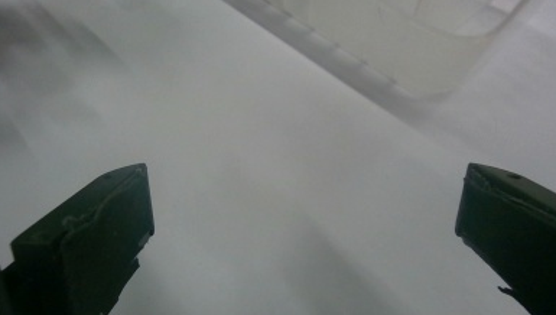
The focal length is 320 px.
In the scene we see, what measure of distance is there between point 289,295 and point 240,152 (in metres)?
0.082

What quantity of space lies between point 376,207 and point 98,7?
0.268m

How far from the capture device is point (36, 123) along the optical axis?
19.7 cm

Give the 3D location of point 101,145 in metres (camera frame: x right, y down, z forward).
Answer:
(-0.106, -0.007, 0.188)

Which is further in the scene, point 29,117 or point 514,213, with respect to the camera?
point 29,117

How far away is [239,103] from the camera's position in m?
0.204

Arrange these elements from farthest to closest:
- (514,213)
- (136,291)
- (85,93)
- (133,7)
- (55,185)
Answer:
(133,7) → (85,93) → (55,185) → (136,291) → (514,213)

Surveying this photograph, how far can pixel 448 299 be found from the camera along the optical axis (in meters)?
0.140

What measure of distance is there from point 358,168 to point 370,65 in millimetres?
79

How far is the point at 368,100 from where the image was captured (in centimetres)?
20.3

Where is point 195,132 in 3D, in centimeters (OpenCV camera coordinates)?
(-5.0, -1.6, 19.3)

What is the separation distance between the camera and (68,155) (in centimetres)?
18.5

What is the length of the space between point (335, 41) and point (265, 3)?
0.076 m

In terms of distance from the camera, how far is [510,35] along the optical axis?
0.758 ft

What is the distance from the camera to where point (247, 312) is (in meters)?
0.140

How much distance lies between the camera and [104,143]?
0.189 metres

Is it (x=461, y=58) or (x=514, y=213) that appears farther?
(x=461, y=58)

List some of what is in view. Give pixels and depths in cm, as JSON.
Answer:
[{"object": "tub", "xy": [405, 32], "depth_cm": 16.8}]
